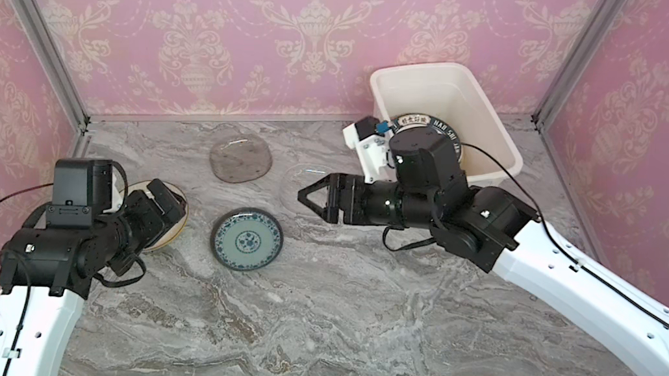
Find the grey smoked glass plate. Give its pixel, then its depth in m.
(238, 158), 1.158 m
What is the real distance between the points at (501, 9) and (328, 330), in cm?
76.0
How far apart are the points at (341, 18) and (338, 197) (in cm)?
55.9
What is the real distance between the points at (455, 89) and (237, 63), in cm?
51.5
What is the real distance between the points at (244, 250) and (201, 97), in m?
0.436
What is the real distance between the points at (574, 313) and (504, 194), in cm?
13.4
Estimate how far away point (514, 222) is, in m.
0.507
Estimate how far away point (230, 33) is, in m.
1.076
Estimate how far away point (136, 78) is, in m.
1.183
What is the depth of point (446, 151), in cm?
53.4
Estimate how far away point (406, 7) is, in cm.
102.8
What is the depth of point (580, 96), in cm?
113.7
